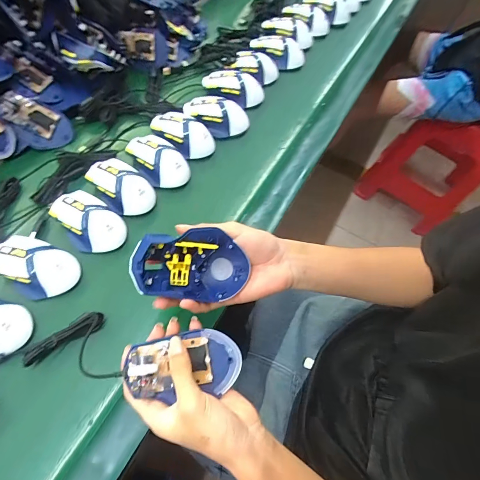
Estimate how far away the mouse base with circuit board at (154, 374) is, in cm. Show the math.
Endpoints: (122, 378), (241, 357)
Actual size ≈ 12.1 cm
Apparent size = √((241 − 122)² + (378 − 357)²) = 121 px
Focal length ≈ 300 px
Distance = focal length × actual size / apparent size = 300 × 12.1 / 121 = 30.0 cm
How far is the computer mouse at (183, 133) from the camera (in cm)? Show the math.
Endpoints: (158, 114), (210, 156)
Actual size ≈ 11.9 cm
Apparent size = √((210 − 158)² + (156 − 114)²) = 67 px
Distance = focal length × actual size / apparent size = 300 × 11.9 / 67 = 53.3 cm
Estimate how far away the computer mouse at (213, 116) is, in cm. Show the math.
Endpoints: (195, 97), (241, 135)
Actual size ≈ 10.9 cm
Apparent size = √((241 − 195)² + (135 − 97)²) = 60 px
Distance = focal length × actual size / apparent size = 300 × 10.9 / 60 = 54.5 cm
